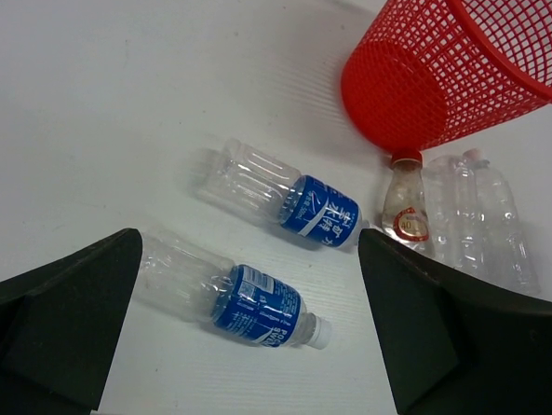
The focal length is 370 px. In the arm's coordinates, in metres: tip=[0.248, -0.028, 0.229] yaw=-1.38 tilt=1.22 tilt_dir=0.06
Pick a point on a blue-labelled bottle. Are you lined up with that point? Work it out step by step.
Blue-labelled bottle: pixel (195, 284)
Going straight down, the gripper lands at: (179, 282)
Error right in the picture ≈ 0.016 m
Error up in the picture ≈ -0.002 m
Picture right, in the arm's axes = (cos(yaw), sin(yaw)) = (cos(-1.38), sin(-1.38)) = (0.190, -0.982)
Picture up, in the arm's axes = (-sin(yaw), cos(yaw)) = (0.982, 0.190)
Move = error right · picture right + error up · picture up = 0.016 · (0.190, -0.982) + (-0.002) · (0.982, 0.190) = (0.001, -0.016) m
Target = tip + move = (0.248, -0.028) + (0.001, -0.016) = (0.249, -0.044) m
Length of the move = √(0.001² + (-0.016)²) = 0.016 m
Lined up (within 0.02 m)? 0.016 < 0.02, so yes
